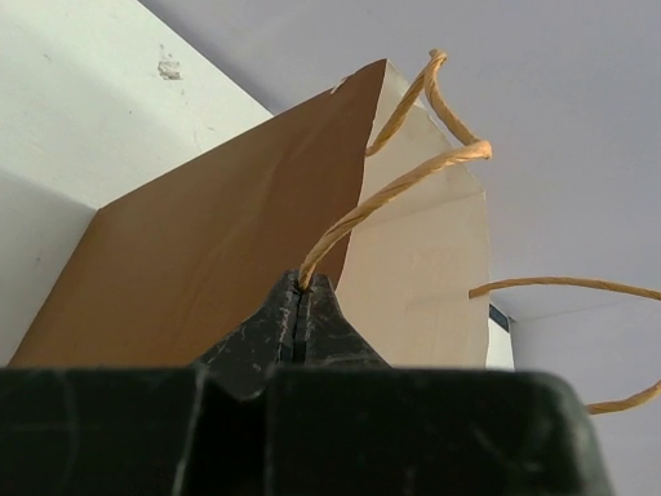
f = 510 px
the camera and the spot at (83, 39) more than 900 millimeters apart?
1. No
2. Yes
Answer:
1. No
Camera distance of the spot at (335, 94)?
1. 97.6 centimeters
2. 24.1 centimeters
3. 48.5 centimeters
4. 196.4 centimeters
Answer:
2. 24.1 centimeters
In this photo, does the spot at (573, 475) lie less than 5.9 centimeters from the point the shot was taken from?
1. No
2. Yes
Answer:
2. Yes
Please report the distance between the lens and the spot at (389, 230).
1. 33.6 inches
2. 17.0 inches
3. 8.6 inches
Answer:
3. 8.6 inches
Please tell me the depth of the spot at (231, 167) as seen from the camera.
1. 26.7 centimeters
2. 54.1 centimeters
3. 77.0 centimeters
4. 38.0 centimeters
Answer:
1. 26.7 centimeters
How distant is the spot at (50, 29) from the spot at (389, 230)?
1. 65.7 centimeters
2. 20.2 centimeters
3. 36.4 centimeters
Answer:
3. 36.4 centimeters
